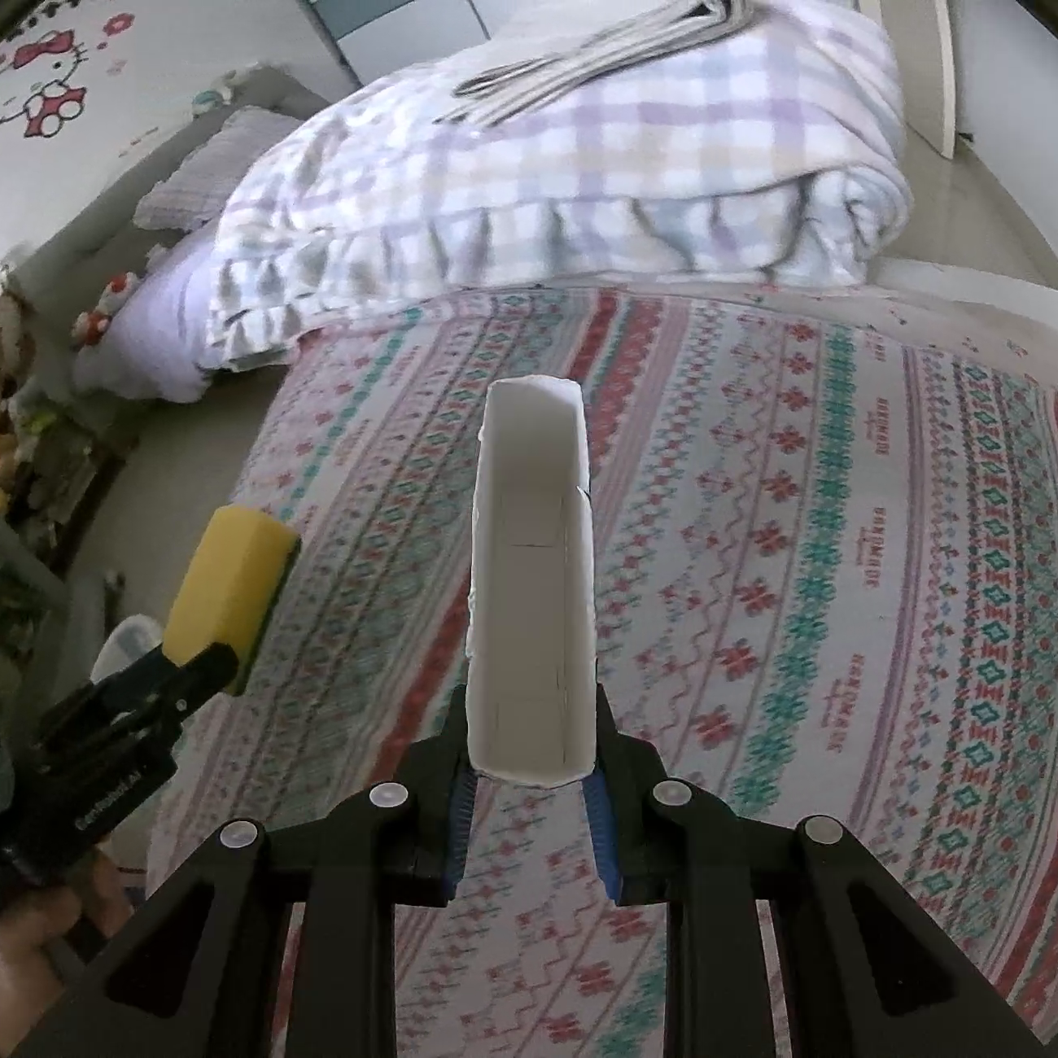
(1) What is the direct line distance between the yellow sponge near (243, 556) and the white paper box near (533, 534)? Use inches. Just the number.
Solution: 6.8
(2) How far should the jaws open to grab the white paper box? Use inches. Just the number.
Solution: 0.9
